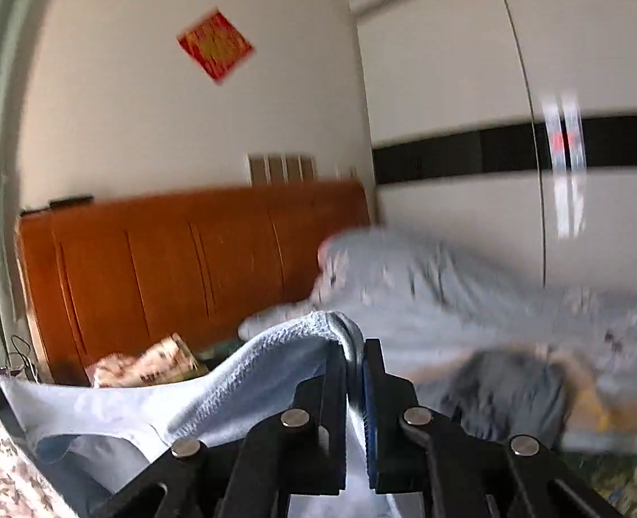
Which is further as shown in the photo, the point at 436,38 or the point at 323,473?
the point at 436,38

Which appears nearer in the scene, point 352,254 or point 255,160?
point 352,254

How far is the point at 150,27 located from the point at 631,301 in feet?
7.60

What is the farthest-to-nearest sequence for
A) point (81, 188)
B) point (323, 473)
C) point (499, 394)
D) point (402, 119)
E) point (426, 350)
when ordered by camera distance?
point (402, 119) → point (81, 188) → point (426, 350) → point (499, 394) → point (323, 473)

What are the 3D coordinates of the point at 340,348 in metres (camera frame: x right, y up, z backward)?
(0.007, -0.029, -0.112)

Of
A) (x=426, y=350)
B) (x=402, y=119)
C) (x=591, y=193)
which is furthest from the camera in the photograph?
(x=402, y=119)

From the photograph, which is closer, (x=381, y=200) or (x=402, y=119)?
(x=402, y=119)

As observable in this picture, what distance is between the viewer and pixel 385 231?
150.9 cm

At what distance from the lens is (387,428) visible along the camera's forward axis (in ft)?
0.25

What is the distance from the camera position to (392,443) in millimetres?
72

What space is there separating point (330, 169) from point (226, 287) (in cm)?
97.0

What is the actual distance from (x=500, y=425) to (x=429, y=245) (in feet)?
2.85

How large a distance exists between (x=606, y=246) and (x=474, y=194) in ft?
2.52

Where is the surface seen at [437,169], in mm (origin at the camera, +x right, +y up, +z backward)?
(670, 512, -1860)

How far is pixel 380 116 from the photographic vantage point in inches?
81.69

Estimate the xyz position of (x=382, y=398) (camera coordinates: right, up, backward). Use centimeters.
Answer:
(1.6, -3.7, -8.7)

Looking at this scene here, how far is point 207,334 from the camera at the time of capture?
52.07 inches

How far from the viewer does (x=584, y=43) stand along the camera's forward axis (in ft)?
3.49

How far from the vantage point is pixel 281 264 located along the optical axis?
1.56 meters

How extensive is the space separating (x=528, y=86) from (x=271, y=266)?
1538 millimetres

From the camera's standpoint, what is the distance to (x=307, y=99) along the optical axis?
1835 millimetres

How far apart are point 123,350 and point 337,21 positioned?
2.24 metres

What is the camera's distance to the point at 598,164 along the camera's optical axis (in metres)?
1.20
